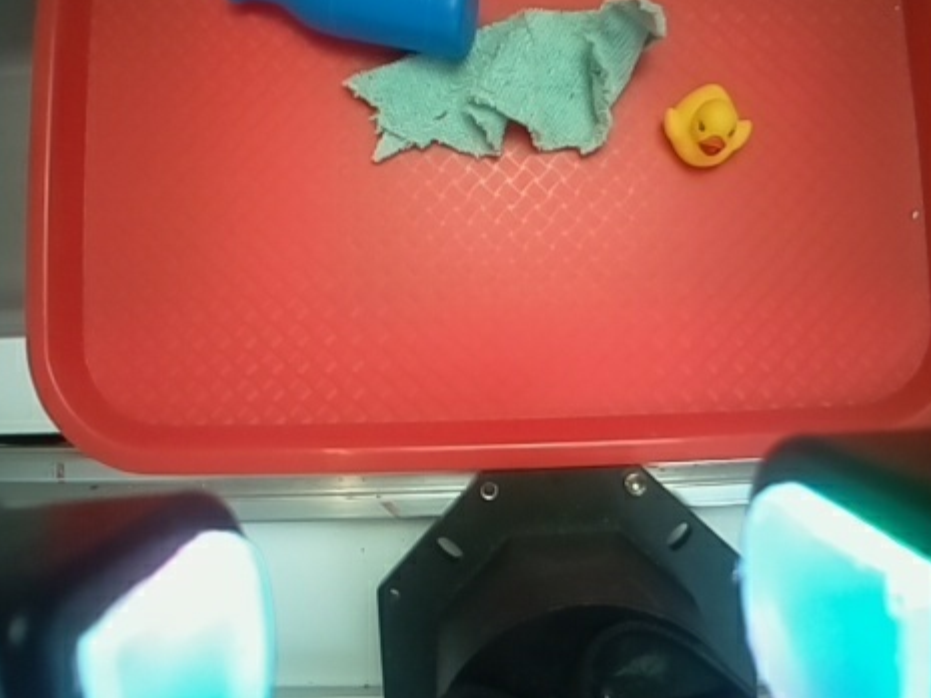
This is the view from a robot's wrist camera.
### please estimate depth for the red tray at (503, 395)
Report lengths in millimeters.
Somewhere near 282 mm.

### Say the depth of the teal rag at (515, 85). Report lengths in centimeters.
About 27.8 cm.

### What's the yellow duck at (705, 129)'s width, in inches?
About 1.2 in across.

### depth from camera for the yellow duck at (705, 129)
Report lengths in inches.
About 10.8 in.

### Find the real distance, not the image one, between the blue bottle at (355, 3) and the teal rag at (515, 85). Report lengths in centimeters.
It's about 7.3 cm.

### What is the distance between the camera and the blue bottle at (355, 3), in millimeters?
Roughly 263 mm from the viewpoint.

